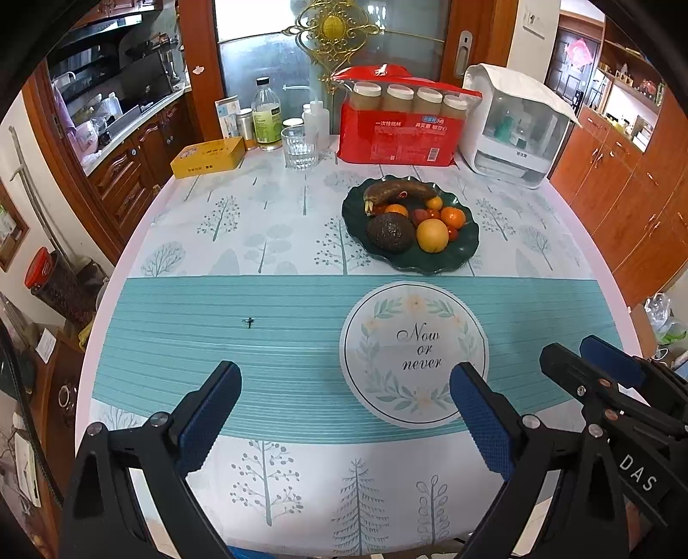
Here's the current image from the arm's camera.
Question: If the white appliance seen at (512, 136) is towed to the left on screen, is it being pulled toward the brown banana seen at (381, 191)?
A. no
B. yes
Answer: B.

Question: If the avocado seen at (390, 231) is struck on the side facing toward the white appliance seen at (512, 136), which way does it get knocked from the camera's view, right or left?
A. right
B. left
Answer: B.

